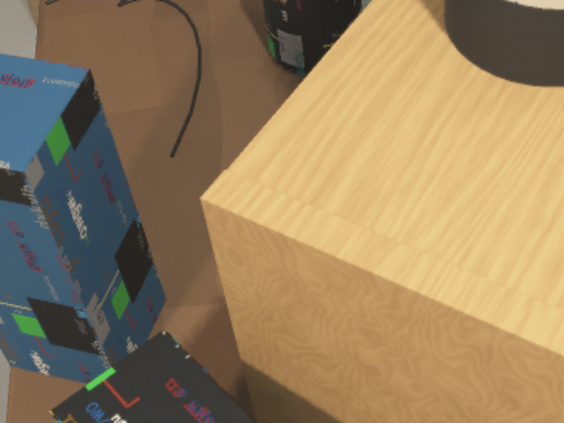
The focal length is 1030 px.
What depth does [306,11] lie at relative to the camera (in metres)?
0.737

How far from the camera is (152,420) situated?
441mm

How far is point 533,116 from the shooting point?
40.2cm

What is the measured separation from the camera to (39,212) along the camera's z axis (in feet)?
1.636

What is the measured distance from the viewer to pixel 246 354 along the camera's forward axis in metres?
0.471

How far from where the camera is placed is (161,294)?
658 millimetres
